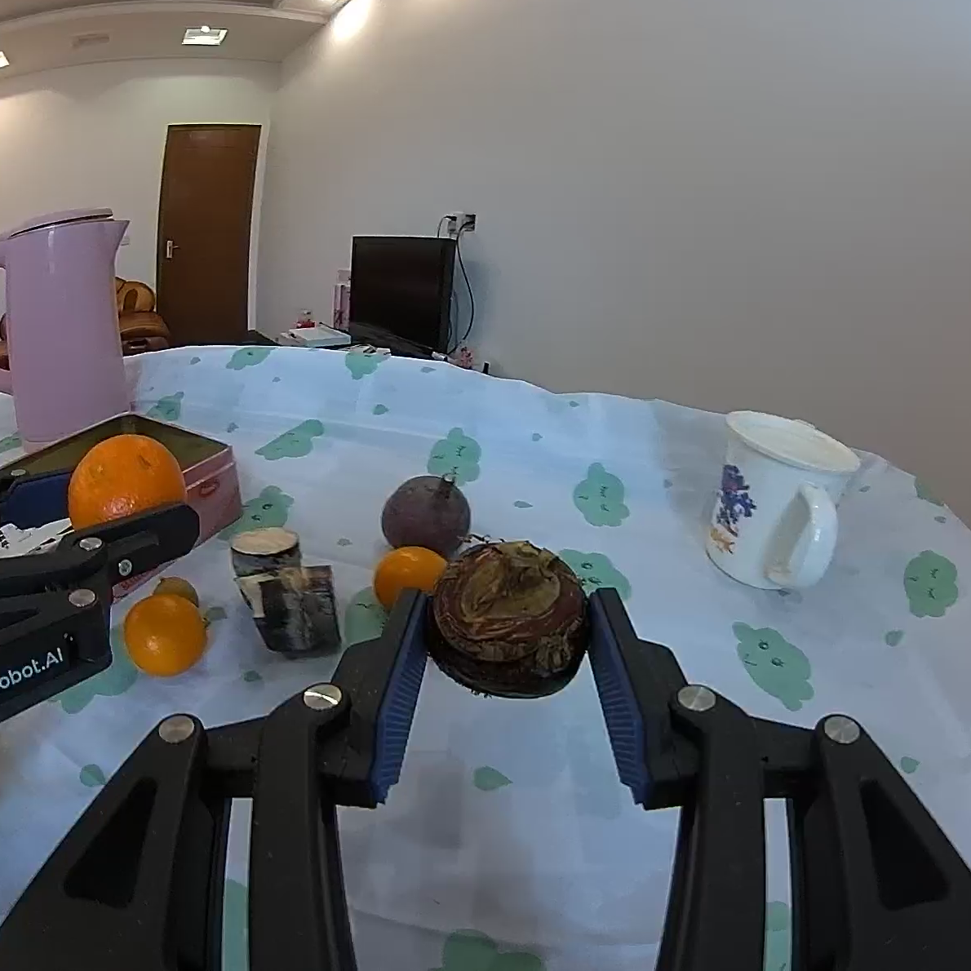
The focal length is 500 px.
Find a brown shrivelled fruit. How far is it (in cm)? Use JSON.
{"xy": [512, 617], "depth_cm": 10.4}
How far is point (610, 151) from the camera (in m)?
1.27
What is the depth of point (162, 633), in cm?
16.6
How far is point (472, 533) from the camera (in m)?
0.32
